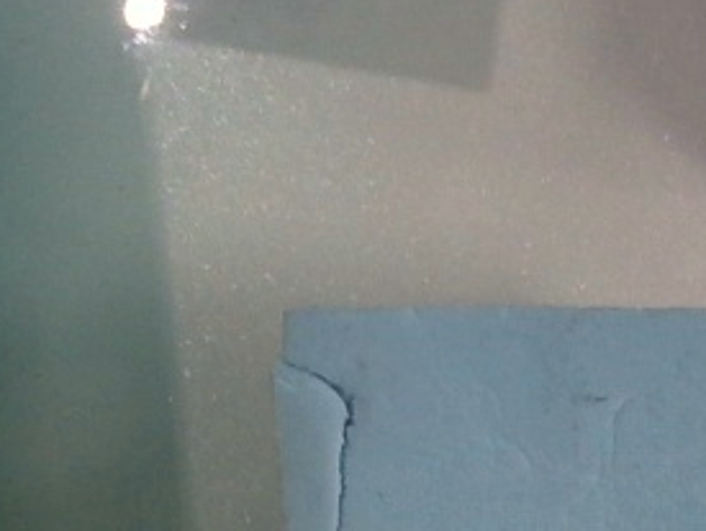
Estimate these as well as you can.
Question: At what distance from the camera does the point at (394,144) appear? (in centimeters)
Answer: 16.9

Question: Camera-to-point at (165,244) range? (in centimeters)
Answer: 16.3

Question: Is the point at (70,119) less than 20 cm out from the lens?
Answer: yes

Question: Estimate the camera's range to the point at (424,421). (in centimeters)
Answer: 9.1

